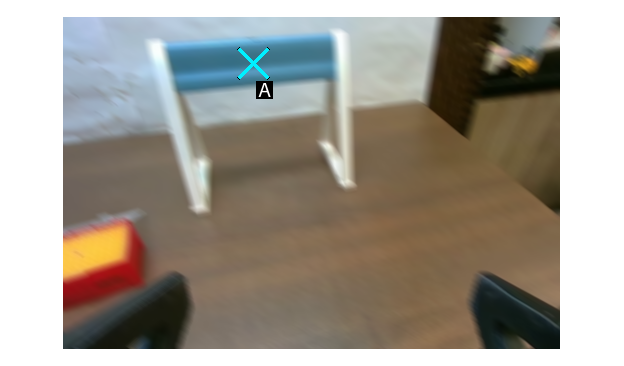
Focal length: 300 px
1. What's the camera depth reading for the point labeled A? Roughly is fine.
Somewhere near 471 mm.
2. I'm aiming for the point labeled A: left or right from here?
Left, I think.
